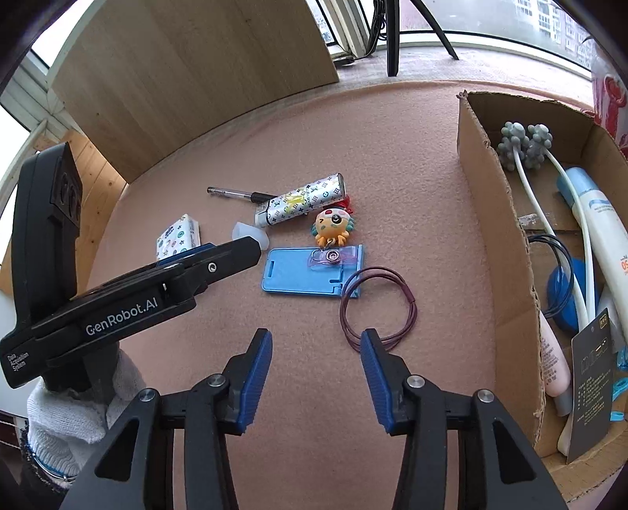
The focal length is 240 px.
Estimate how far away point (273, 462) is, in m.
0.135
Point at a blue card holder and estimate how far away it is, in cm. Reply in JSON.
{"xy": [291, 270], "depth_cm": 18.0}
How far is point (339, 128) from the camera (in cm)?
22.5
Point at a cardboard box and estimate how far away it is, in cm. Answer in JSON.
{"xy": [517, 264], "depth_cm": 8.2}
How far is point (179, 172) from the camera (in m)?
0.331
